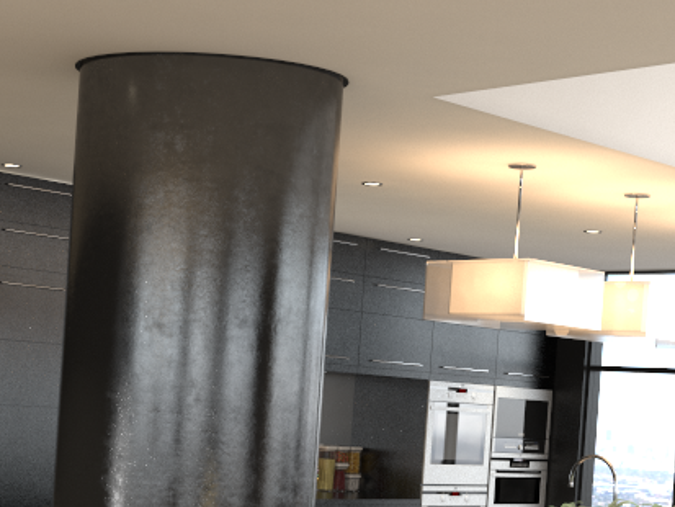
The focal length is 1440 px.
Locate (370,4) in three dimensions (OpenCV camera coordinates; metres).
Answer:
(0.08, -0.66, 4.00)

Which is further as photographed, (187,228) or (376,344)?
(376,344)

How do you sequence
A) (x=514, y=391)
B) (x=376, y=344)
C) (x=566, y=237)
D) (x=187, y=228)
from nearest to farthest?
(x=187, y=228)
(x=566, y=237)
(x=376, y=344)
(x=514, y=391)

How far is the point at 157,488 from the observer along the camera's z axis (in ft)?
14.8

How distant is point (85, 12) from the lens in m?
4.23

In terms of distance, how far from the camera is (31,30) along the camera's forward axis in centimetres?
447

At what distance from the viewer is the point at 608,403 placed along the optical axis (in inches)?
419

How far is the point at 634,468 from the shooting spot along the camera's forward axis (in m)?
10.4

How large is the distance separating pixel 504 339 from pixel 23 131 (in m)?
5.04

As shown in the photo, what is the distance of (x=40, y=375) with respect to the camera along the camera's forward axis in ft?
24.8

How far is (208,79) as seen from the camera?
4657mm

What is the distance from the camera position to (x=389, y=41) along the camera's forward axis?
440 centimetres

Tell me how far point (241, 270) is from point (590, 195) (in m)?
2.99

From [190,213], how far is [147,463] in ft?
2.65

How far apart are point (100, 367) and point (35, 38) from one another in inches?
41.5

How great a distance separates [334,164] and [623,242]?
4480mm

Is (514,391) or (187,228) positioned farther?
(514,391)

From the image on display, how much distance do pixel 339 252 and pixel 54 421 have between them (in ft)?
7.86

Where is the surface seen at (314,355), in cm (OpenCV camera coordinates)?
(-8, 34, 476)

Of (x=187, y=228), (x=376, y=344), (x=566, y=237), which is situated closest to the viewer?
(x=187, y=228)

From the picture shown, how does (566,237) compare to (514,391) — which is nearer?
(566,237)

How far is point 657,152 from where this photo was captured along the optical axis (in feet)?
20.2

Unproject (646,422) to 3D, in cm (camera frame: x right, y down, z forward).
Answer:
(220, 121, 1042)
